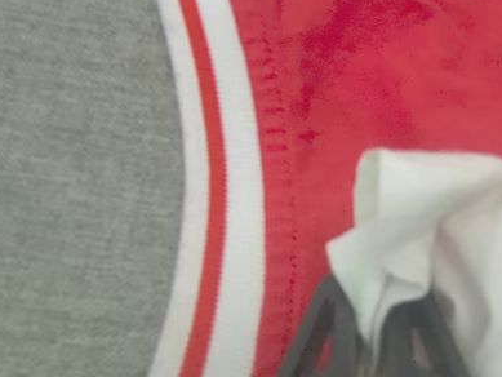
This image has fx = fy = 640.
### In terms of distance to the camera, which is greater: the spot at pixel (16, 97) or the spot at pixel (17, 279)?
The spot at pixel (16, 97).

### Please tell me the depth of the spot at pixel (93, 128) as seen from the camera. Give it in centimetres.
14.0 centimetres.

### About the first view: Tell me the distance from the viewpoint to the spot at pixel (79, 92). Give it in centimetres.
14.5 centimetres.

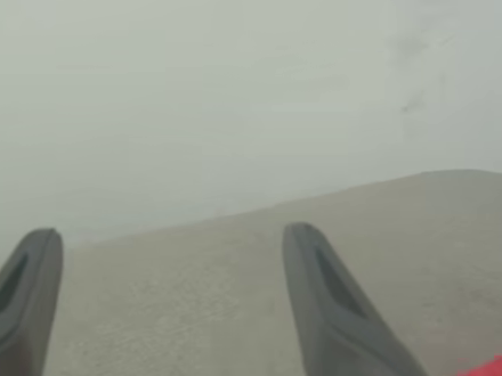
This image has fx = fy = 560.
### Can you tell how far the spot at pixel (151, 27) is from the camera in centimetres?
60.8 centimetres.

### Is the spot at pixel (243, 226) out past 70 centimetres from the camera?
No.

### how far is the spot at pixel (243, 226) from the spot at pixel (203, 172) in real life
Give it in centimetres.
21.8 centimetres.

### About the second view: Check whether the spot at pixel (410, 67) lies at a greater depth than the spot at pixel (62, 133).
Yes.

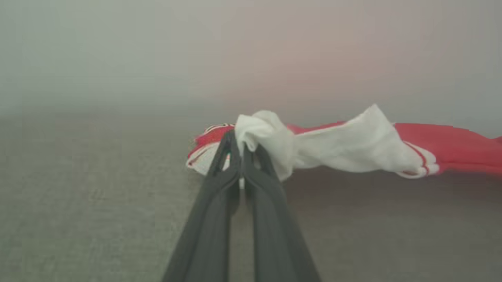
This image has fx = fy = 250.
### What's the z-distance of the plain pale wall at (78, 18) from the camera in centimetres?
35.7 centimetres.

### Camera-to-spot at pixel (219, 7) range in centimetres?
34.5 centimetres.

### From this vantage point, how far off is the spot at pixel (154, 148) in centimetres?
24.9 centimetres.

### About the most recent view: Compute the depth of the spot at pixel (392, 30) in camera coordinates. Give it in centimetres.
36.4 centimetres.

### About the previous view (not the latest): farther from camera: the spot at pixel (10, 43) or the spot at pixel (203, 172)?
The spot at pixel (203, 172).

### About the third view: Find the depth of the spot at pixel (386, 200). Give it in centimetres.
24.0 centimetres.

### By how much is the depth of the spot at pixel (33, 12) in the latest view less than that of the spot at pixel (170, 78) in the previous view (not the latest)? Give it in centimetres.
29.2 centimetres.

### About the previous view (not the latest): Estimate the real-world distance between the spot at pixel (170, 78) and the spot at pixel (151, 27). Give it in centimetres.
6.2 centimetres.

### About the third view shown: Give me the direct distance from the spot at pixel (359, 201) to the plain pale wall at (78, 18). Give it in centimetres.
44.4 centimetres.

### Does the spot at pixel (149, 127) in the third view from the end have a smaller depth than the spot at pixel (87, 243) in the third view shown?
Yes.

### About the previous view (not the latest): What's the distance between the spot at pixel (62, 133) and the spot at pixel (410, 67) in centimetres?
50.3 centimetres.

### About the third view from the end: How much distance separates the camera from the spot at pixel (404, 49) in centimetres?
15.0 centimetres.

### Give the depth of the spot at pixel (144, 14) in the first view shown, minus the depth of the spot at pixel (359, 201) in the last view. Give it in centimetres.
-7.6 centimetres.

